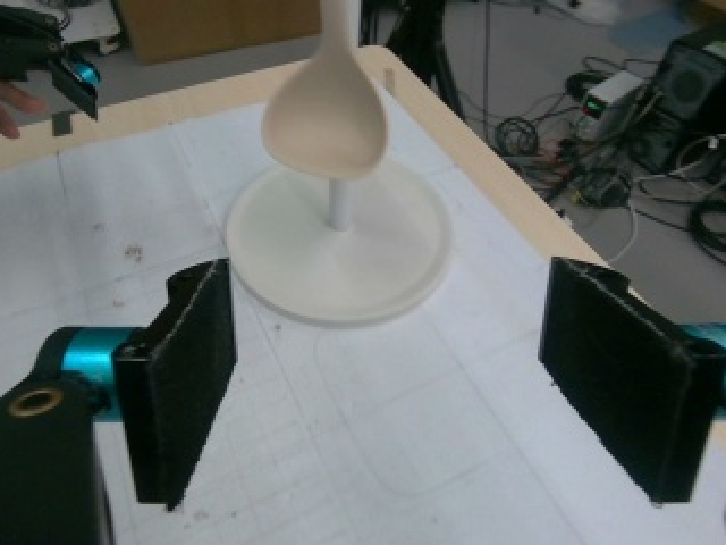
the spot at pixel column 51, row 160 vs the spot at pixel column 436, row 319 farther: spot at pixel column 51, row 160
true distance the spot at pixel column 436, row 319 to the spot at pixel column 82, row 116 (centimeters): 49
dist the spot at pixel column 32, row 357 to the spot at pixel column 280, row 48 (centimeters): 180
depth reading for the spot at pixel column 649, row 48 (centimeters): 215
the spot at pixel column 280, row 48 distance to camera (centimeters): 190
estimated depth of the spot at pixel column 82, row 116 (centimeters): 58
